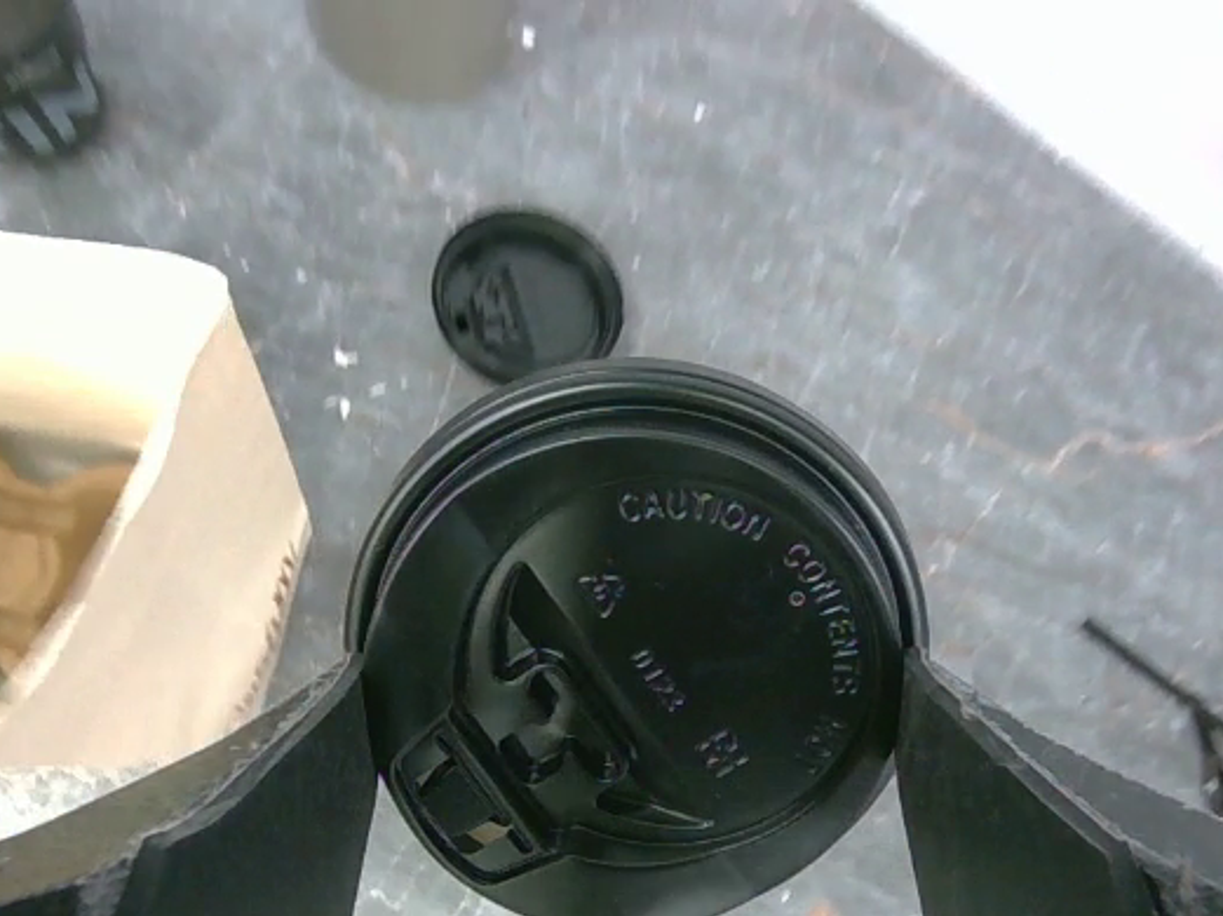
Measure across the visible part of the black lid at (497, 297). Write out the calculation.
Physical size ≈ 9.0 cm
Endpoints: (435, 314), (612, 267)
Apparent size = √((612 - 435)² + (314 - 267)²) = 183 px
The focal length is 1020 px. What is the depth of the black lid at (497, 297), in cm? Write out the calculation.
Distance = focal length · physical size / apparent size = 1020 · 9.0 / 183 = 50.2 cm
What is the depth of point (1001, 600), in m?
0.530
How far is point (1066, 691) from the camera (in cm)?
52.8
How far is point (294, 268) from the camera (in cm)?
49.0
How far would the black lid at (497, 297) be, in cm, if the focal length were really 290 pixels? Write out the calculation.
Distance = focal length · physical size / apparent size = 290 · 9.0 / 183 = 14.3 cm
